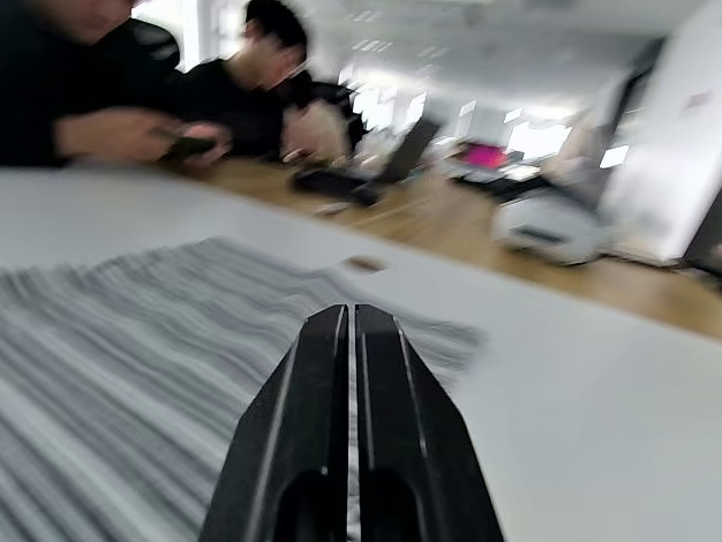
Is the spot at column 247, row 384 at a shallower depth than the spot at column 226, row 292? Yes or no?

yes

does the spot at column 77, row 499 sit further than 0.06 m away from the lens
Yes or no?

yes

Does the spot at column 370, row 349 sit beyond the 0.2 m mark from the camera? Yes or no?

no

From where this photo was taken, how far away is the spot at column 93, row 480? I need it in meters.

Judging by eye, the spot at column 93, row 480 is 0.139 m from the camera.

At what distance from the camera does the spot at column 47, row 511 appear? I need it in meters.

The photo places the spot at column 47, row 511 at a depth of 0.125 m.

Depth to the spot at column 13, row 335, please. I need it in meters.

The spot at column 13, row 335 appears at a camera distance of 0.210 m.

